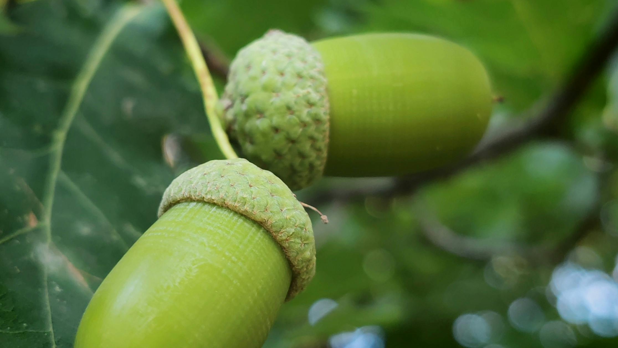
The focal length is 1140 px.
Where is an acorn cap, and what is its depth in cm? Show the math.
Pixel: (279, 106)
Endpoints: (267, 32), (295, 188)
Apparent size = √((295 − 267)² + (188 − 32)²) = 158 px
Actual size ≈ 1.6 cm
Distance = focal length × actual size ÷ apparent size = 1140 × 1.6 ÷ 158 = 11.5 cm
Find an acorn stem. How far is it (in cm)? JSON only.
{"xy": [188, 51], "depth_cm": 13.1}
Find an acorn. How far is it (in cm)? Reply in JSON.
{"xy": [190, 299], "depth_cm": 9.5}
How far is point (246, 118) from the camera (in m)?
0.120
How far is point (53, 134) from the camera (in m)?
0.134
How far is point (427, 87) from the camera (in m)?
0.117
